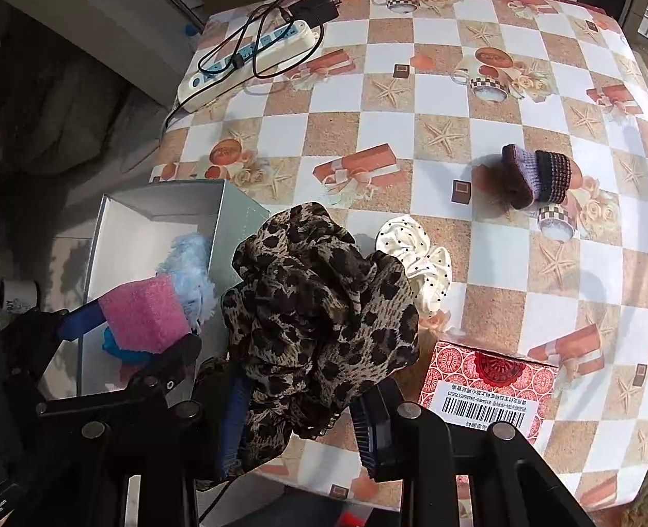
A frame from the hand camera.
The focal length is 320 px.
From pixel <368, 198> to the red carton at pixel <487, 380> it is 235 millimeters.
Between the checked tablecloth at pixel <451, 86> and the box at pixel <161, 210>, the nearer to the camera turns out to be the checked tablecloth.
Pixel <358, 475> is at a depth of 282 millimeters.
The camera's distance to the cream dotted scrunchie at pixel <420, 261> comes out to 257 millimeters.
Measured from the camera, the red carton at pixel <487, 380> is 144 millimeters away.
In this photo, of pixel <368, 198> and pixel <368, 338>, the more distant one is pixel <368, 198>.
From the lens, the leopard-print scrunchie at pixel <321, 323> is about 87 millimeters away.
